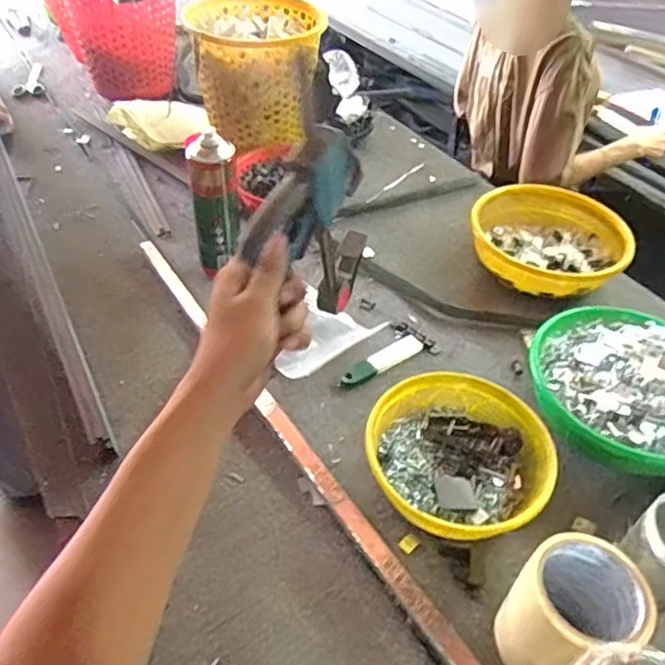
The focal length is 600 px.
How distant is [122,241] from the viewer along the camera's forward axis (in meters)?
0.94

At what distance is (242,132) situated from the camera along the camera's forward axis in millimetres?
1041

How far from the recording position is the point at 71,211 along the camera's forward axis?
0.97m

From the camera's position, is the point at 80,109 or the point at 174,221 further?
the point at 80,109

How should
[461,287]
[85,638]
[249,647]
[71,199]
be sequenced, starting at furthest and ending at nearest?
1. [71,199]
2. [461,287]
3. [249,647]
4. [85,638]

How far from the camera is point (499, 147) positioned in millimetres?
1283

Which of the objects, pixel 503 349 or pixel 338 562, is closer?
pixel 338 562

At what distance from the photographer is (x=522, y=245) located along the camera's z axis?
3.097 ft

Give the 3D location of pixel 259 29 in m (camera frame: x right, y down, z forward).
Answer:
(-0.124, -0.517, 1.012)

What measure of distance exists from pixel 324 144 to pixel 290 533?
38.8 centimetres

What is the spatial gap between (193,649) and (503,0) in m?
1.20

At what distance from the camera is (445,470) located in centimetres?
65.4

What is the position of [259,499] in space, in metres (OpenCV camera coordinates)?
(-0.078, 0.178, 0.644)

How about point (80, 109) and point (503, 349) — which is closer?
point (503, 349)

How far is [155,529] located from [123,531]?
0.02 m

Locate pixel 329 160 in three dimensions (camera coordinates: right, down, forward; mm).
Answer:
(-2, -135, 470)

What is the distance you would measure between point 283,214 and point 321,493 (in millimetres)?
320

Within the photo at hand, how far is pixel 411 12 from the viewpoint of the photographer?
196.9cm

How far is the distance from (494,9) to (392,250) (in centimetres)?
59.2

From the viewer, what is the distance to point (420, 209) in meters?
1.06

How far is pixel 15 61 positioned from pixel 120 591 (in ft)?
4.41

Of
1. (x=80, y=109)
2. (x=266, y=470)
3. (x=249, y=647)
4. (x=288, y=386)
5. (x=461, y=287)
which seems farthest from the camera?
(x=80, y=109)

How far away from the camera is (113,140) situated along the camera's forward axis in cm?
111.6
